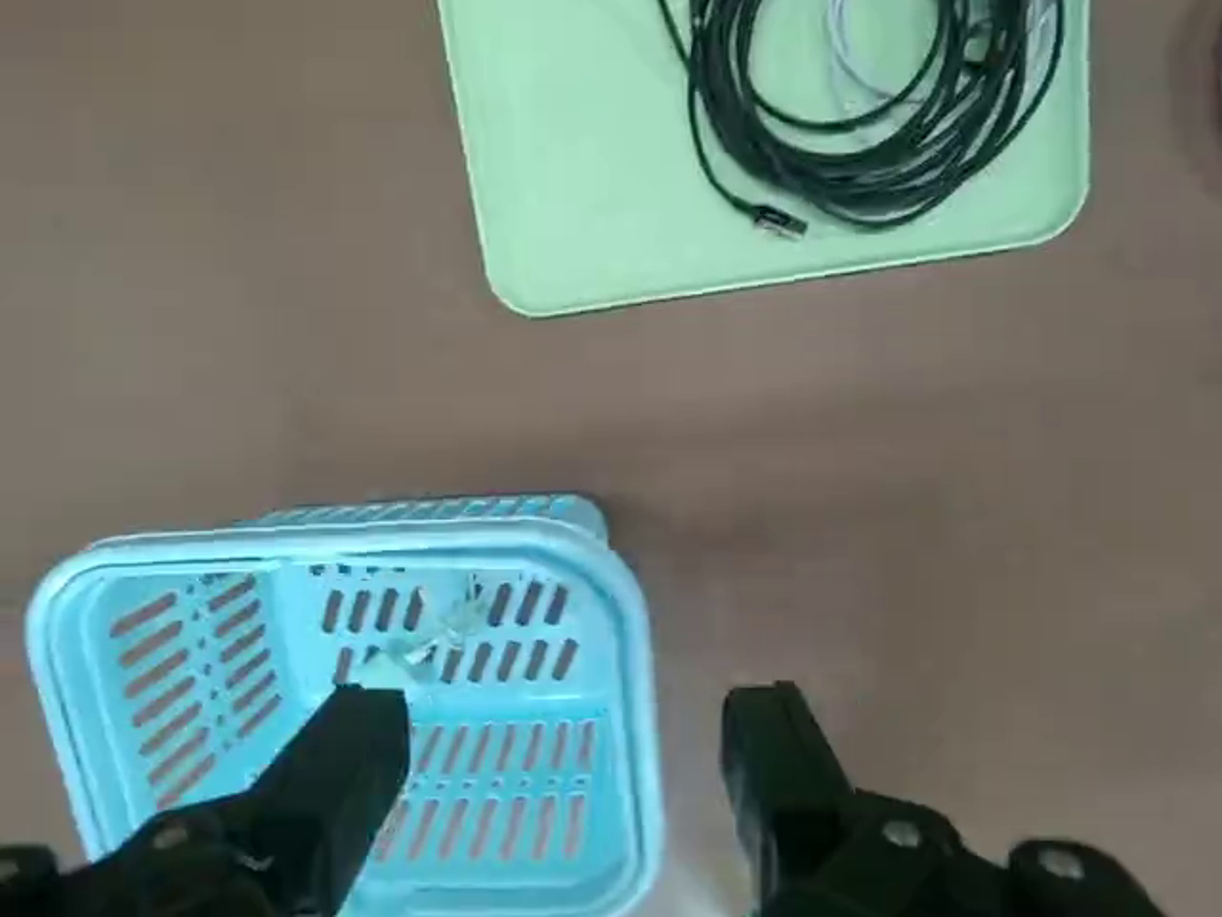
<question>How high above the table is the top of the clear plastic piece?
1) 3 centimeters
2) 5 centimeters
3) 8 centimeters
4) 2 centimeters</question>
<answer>4)</answer>
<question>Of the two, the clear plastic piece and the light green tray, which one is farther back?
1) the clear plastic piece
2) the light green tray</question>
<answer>1)</answer>
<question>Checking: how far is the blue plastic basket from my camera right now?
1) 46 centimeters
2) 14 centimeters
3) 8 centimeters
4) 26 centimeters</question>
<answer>1)</answer>
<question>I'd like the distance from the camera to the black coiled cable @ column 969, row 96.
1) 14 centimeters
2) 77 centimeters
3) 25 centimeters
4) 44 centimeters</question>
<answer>4)</answer>
